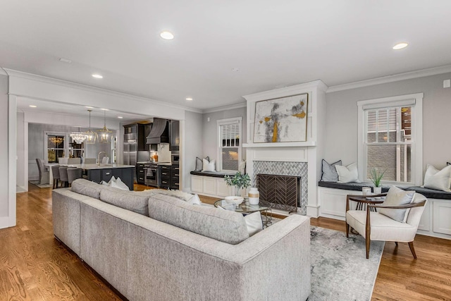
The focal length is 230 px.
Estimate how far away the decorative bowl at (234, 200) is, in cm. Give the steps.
Edges: (224, 199), (243, 200)
Actual span ≈ 28.3 cm
Span in pixels = sqrt((243 - 224)^2 + (200 - 199)^2) = 19 px
Distance from the camera = focal length * actual span / span in pixels = 230 * 28.3 / 19 = 342.6 cm
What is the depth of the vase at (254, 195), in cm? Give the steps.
Edges: (253, 187), (253, 205)
Actual span ≈ 27.2 cm
Span in pixels = 205 - 187 = 18 px
Distance from the camera = focal length * actual span / span in pixels = 230 * 27.2 / 18 = 347.6 cm
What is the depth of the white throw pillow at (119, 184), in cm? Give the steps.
Edges: (110, 185), (129, 189)
Actual span ≈ 30.4 cm
Span in pixels = sqrt((129 - 110)^2 + (189 - 185)^2) = 19 px
Distance from the camera = focal length * actual span / span in pixels = 230 * 30.4 / 19 = 368.0 cm
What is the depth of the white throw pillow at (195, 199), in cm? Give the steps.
Edges: (186, 201), (201, 201)
Actual span ≈ 14.3 cm
Span in pixels = 201 - 186 = 15 px
Distance from the camera = focal length * actual span / span in pixels = 230 * 14.3 / 15 = 219.3 cm
